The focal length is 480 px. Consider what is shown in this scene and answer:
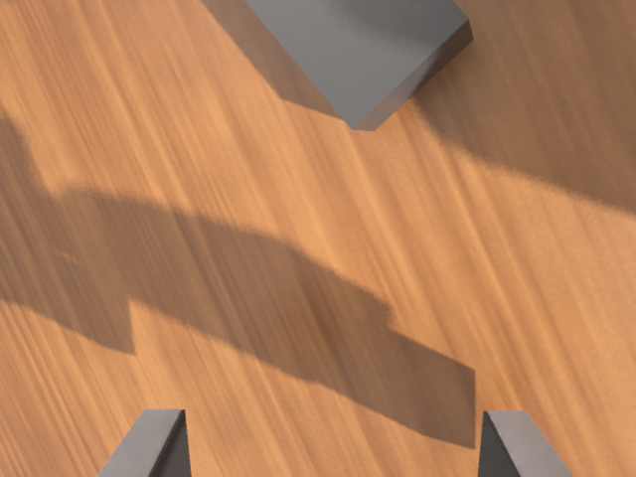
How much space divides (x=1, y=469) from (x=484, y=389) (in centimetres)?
20.2

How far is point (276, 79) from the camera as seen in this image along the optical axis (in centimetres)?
12.6

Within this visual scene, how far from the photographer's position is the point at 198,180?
14.0 centimetres

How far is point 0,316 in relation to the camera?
0.600 ft

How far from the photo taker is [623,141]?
0.10 metres

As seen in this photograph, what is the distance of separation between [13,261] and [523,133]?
174mm

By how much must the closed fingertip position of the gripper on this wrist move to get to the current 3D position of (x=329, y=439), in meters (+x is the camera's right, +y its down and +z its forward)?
(0.000, 0.009, 0.027)

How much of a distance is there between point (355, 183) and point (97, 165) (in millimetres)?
85

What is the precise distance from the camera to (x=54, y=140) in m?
0.16

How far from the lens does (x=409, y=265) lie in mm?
123

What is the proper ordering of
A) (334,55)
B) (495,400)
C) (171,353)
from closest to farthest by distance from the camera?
(334,55) < (495,400) < (171,353)

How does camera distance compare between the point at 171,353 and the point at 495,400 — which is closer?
the point at 495,400

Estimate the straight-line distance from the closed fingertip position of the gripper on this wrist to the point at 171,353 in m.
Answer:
0.07

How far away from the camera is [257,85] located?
12.8 centimetres

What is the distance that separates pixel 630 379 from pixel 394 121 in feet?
0.27

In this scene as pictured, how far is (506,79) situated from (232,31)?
0.07 meters

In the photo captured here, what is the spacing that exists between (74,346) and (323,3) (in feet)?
0.47

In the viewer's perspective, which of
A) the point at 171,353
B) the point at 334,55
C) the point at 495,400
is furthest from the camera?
the point at 171,353

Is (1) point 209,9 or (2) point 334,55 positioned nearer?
(2) point 334,55

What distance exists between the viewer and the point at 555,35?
10.2cm

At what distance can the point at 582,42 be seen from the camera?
10.1cm

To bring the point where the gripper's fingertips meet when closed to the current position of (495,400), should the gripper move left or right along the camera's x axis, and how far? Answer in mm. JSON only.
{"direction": "right", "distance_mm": 42}

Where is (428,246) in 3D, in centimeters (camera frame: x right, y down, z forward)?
(2.8, 0.2, 12.0)

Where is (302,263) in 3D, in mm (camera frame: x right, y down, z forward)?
(-4, 7, 133)

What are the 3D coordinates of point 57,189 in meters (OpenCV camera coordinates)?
(-0.088, -0.017, 0.160)

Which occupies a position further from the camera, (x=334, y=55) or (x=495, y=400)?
(x=495, y=400)
